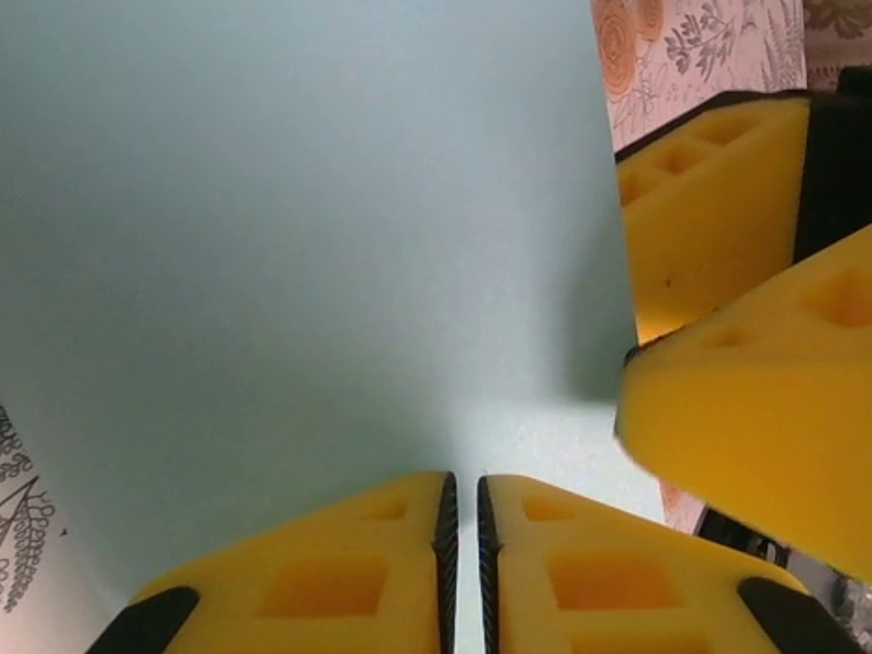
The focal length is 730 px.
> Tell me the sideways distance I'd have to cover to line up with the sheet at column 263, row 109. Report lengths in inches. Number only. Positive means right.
-0.9
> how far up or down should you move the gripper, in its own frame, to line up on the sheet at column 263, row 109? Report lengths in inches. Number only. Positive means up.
2.0
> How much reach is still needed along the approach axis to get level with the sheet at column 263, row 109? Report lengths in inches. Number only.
0.4
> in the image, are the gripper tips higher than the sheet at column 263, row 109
no
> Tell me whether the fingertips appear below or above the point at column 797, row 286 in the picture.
below
